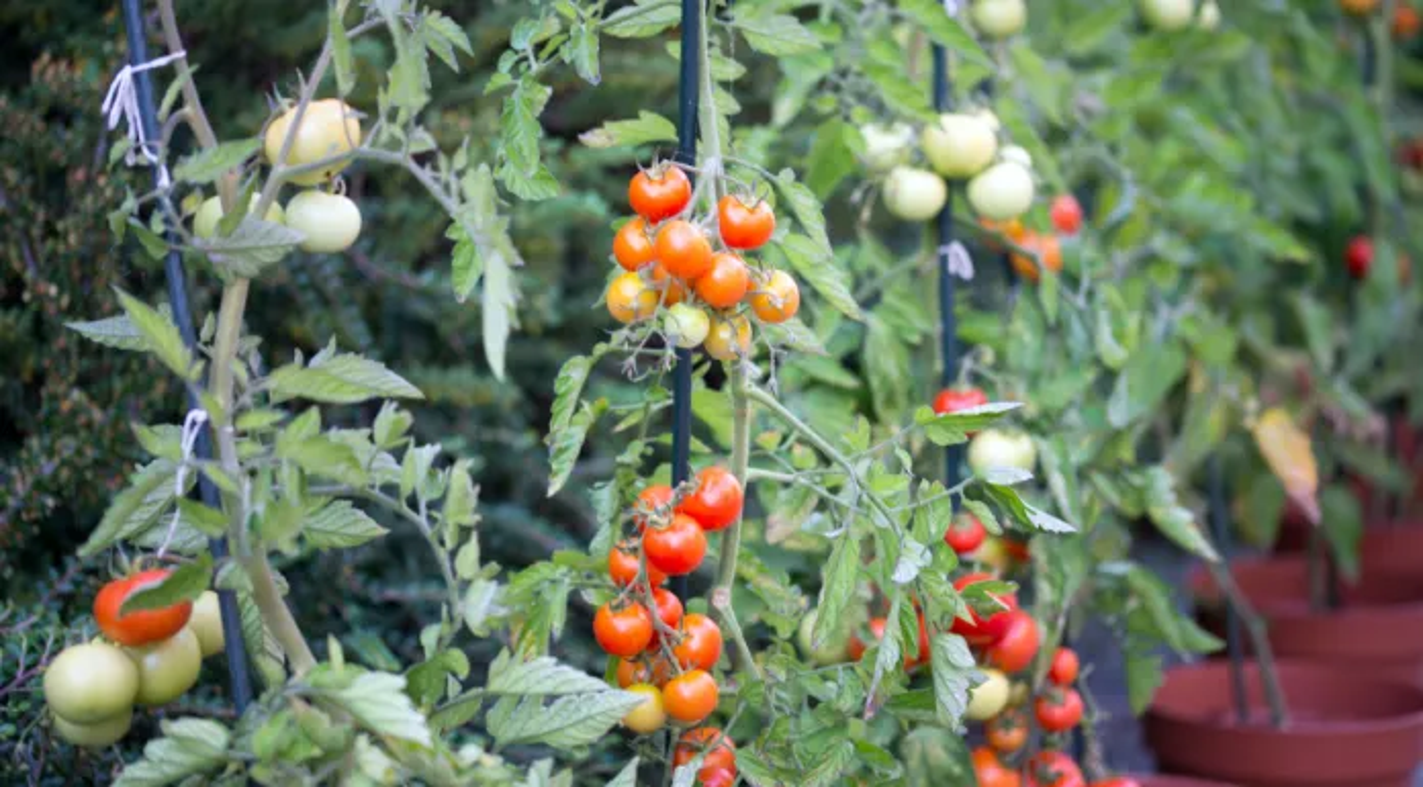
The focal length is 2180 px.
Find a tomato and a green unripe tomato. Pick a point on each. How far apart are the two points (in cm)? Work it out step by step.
Tomato: pixel (142, 618), depth ~ 120.7 cm
Green unripe tomato: pixel (90, 683), depth ~ 120.2 cm
Difference in the image plane ~ 4.5 cm
Depth difference = 120.7 - 120.2 = 0.5 cm
Total distance = sqrt(difference in the image plane**2 + depth difference**2) = sqrt(4.5**2 + 0.5**2) = 4.5 cm
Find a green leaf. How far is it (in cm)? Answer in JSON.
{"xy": [632, 131], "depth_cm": 140.3}
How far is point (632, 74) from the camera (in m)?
1.947
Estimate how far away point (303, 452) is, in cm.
116.8
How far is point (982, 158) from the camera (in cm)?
166.8
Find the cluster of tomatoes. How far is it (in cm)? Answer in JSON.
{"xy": [663, 622], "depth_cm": 132.5}
